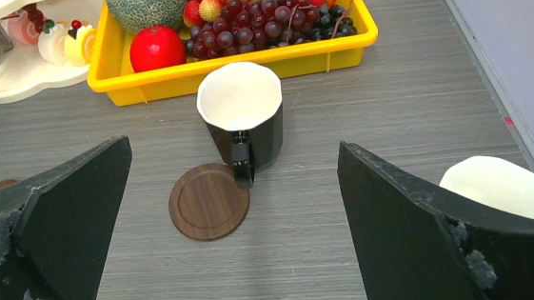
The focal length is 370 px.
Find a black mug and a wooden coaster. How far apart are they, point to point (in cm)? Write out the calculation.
Black mug: at (240, 107), depth ≈ 36.7 cm
Wooden coaster: at (208, 205), depth ≈ 40.5 cm
Difference across the image ≈ 11.2 cm
Depth difference = 40.5 − 36.7 = 3.8 cm
Straight-line distance = √(difference across the image² + depth difference²) = √(11.2² + 3.8²) = 11.8 cm
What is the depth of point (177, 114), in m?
0.497
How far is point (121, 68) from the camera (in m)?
0.549
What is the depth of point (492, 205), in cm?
29.2
